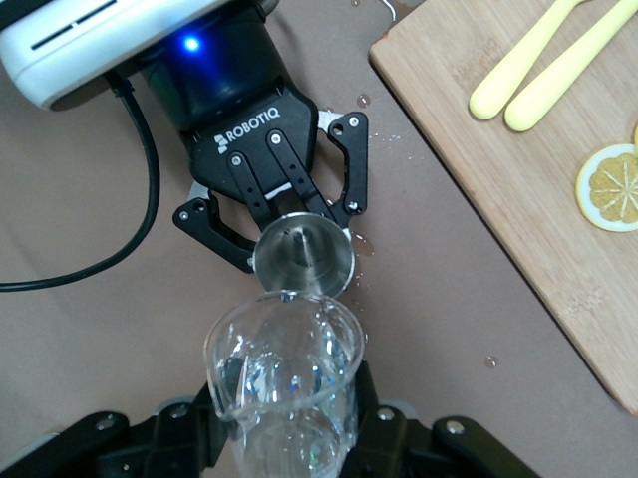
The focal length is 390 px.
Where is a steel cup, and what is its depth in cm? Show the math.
Position in the image: (302, 260)
Endpoints: (254, 248), (354, 258)
Size in the image = √((354 - 254)² + (258 - 248)²) = 100 px
Physical size ≈ 4.6 cm
Distance from the camera = focal length · physical size / size in the image = 390 · 4.6 / 100 = 17.9 cm
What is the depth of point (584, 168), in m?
0.258
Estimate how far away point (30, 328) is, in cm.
35.3
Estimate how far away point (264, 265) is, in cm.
17.8
